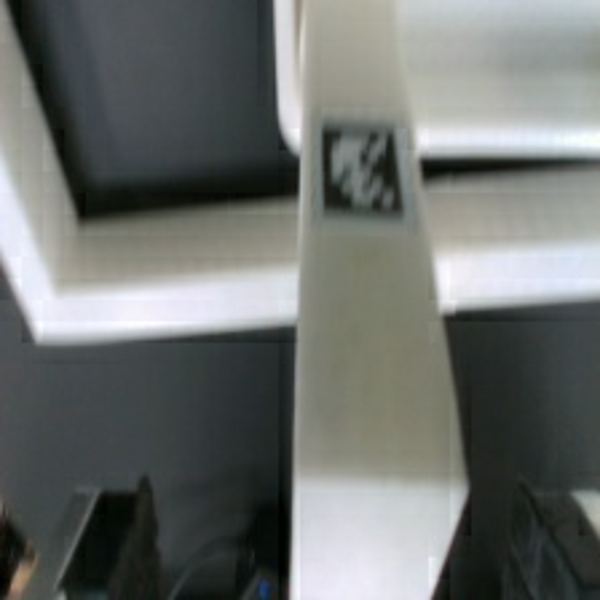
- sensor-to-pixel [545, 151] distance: 0.18m
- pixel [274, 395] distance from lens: 0.30m
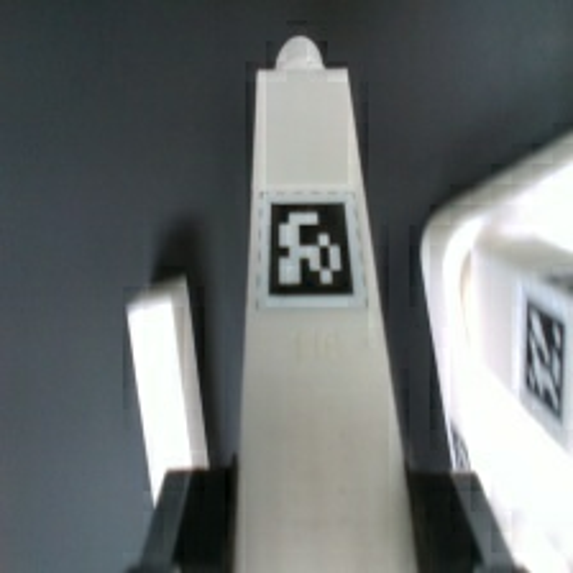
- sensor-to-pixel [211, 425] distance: 0.22m
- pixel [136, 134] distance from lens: 0.21m
